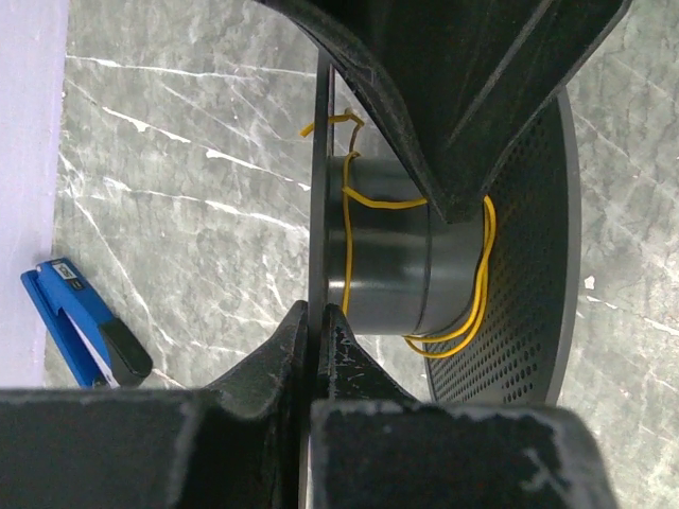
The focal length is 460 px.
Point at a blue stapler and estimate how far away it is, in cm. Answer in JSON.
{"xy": [107, 360], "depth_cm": 42.1}
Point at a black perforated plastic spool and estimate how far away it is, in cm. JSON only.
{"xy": [507, 368], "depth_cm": 15.2}
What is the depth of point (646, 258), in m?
0.268
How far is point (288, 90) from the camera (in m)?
0.325
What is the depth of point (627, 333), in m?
0.281
